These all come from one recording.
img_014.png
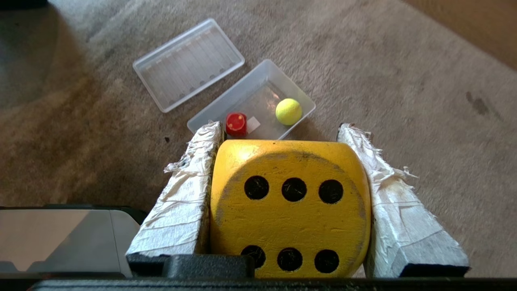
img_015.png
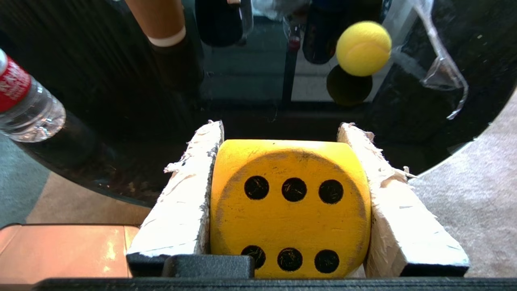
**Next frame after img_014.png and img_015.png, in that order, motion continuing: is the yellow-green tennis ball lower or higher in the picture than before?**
higher

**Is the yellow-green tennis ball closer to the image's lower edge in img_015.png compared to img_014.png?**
no

